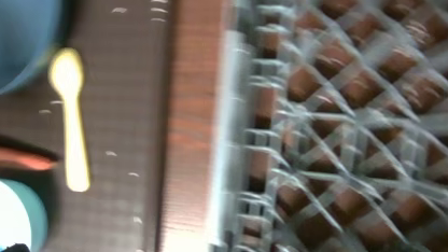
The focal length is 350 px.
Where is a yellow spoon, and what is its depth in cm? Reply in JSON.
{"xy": [67, 66], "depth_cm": 38.5}
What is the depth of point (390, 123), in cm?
30.9
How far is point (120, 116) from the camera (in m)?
0.380
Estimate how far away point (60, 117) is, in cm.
39.6
